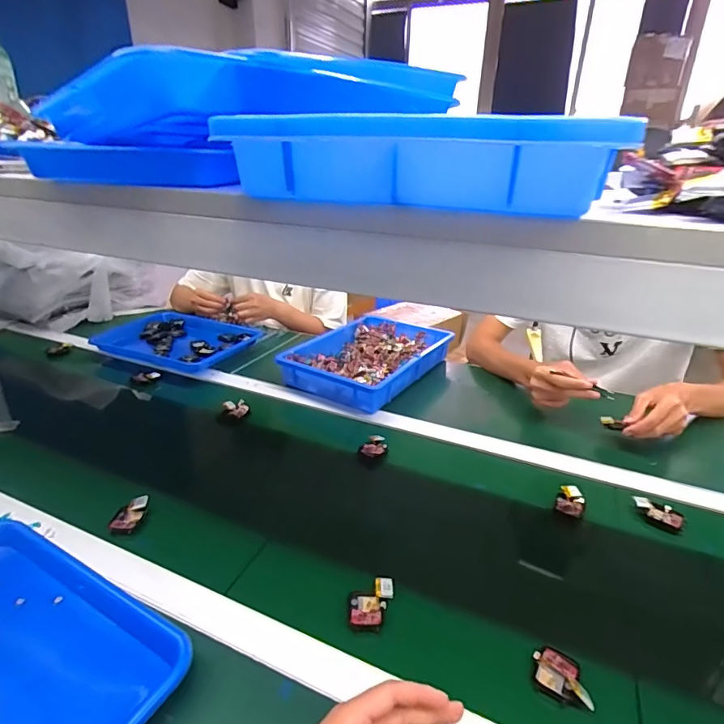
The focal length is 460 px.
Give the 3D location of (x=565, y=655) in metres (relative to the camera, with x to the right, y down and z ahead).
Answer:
(0.195, 0.282, 0.441)

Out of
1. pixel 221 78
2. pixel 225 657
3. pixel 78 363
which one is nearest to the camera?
pixel 221 78

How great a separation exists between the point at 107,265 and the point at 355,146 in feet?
3.67

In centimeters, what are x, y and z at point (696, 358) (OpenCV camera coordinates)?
(72.0, -0.8, 99.1)

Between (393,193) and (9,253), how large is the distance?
1216 millimetres

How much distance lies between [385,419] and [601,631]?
25.60 inches

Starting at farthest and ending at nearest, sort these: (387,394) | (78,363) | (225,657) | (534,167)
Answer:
(78,363)
(387,394)
(225,657)
(534,167)

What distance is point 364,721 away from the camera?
0.33m

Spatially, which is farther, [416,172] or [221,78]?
[221,78]

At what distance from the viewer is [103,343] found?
1.05 metres

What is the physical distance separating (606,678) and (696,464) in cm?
51.8

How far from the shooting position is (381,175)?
0.791 ft

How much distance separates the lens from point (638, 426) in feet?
2.39

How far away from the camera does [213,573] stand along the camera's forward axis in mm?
523

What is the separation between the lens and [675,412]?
0.72 m

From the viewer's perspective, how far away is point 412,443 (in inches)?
28.91

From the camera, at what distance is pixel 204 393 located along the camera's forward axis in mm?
1003

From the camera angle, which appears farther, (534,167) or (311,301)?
(311,301)

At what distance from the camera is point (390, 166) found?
23.8cm

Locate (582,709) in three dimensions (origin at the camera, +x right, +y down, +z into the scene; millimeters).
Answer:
(195, 306, 406)

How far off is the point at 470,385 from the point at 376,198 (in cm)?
72.1

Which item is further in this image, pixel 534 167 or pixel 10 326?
pixel 10 326

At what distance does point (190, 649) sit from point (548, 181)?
0.47 metres
